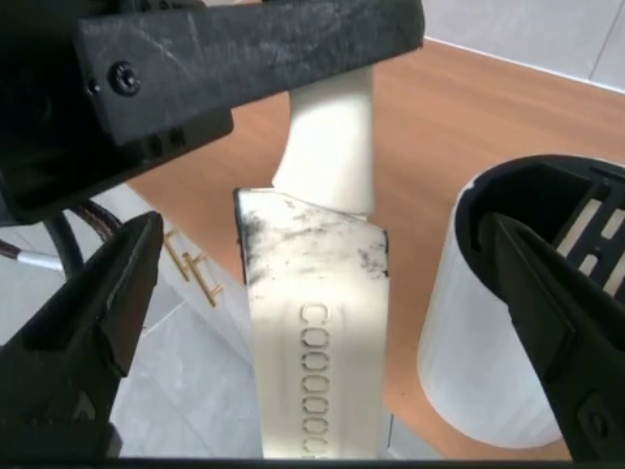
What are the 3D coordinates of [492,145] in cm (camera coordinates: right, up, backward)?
(26.5, 13.1, -63.9)

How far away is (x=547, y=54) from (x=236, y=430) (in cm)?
115.0

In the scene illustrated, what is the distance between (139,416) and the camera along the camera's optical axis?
49.28 inches

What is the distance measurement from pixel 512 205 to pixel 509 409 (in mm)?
146

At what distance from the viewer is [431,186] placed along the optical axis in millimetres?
595

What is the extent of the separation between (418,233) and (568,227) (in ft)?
0.84

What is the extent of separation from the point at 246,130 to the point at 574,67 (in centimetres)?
53.2

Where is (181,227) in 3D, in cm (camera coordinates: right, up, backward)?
(-18.8, 1.0, -60.2)

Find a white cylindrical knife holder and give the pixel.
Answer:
(483, 358)

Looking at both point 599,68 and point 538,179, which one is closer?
point 538,179

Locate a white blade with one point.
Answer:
(315,325)

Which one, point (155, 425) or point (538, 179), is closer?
point (538, 179)

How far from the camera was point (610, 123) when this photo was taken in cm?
63.0

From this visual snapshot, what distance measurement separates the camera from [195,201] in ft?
2.08

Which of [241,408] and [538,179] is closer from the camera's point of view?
[538,179]

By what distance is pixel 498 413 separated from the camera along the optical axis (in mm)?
319

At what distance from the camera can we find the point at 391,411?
1.321 ft

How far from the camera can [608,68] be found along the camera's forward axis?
646 millimetres

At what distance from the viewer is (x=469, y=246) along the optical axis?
0.910ft
